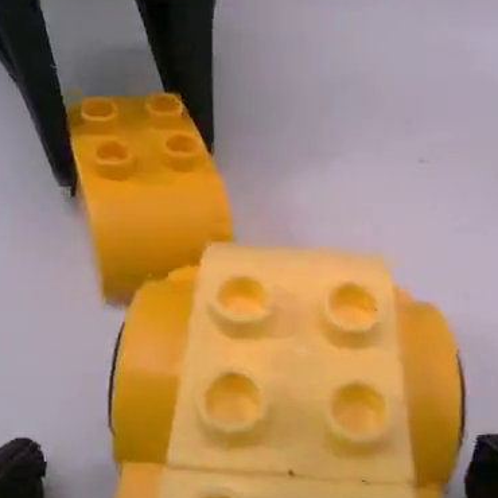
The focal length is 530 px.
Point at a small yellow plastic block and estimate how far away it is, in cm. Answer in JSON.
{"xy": [154, 199], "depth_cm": 12.0}
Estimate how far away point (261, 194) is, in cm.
15.0
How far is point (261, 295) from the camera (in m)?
0.078
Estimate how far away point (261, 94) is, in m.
0.179
